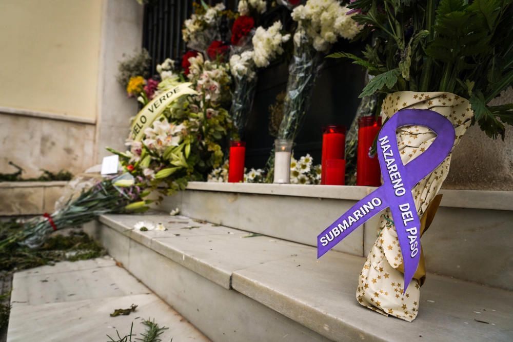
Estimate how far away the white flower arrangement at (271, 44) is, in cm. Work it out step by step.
Opposite edges: (261, 26), (261, 67)
True size ≈ 28.2 cm
Apparent size = 67 - 26 = 41 px
Focal length ≈ 310 px
Depth = focal length · true size / apparent size = 310 · 28.2 / 41 = 213.2 cm
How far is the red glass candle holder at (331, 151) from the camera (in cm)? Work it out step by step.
Opposite edges: (333, 125), (332, 185)
True size ≈ 26.8 cm
Apparent size = √((333 - 332)² + (185 - 125)²) = 60 px
Depth = focal length · true size / apparent size = 310 · 26.8 / 60 = 138.5 cm
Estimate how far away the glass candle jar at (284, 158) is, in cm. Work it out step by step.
Opposite edges: (284, 139), (282, 183)
True size ≈ 23.2 cm
Apparent size = √((284 - 282)² + (183 - 139)²) = 44 px
Depth = focal length · true size / apparent size = 310 · 23.2 / 44 = 163.5 cm
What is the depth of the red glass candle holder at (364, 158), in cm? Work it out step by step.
Opposite edges: (368, 116), (368, 186)
True size ≈ 27.2 cm
Apparent size = 186 - 116 = 70 px
Depth = focal length · true size / apparent size = 310 · 27.2 / 70 = 120.5 cm
